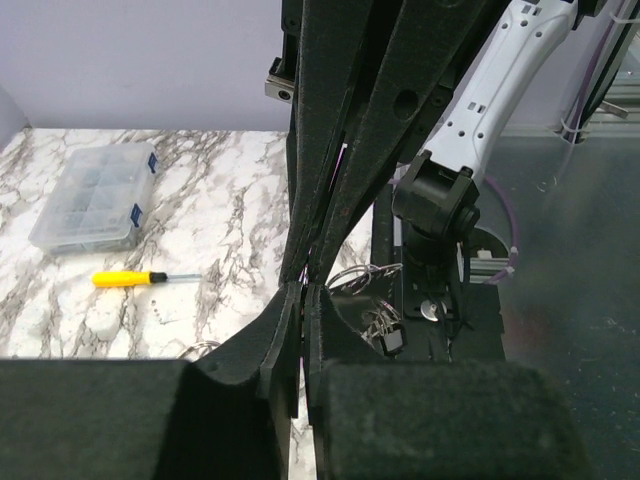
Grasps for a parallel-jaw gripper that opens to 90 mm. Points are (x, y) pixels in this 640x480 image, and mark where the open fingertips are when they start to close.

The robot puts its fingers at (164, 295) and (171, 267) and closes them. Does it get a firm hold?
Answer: No

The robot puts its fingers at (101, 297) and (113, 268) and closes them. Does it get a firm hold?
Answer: Yes

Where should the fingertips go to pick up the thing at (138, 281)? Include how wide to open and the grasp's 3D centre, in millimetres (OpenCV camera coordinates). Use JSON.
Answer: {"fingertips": [[118, 299], [137, 266]], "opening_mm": 53, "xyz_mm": [-259, 50, 518]}

